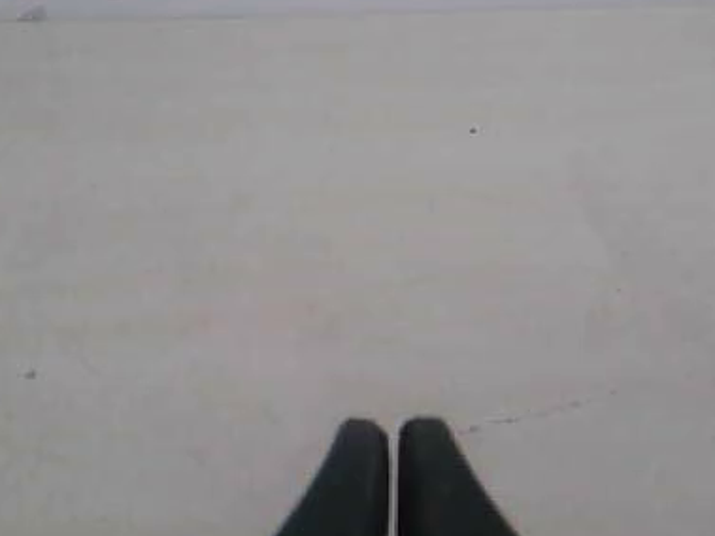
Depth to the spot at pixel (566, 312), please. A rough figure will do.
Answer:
about 35 cm
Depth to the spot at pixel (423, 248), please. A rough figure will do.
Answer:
about 39 cm
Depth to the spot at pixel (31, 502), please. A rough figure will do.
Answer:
about 30 cm
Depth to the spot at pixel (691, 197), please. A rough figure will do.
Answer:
about 41 cm
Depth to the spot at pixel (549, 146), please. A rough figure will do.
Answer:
about 45 cm
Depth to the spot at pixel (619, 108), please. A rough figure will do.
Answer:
about 48 cm
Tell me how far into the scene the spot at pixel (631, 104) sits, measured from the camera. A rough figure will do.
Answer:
about 48 cm
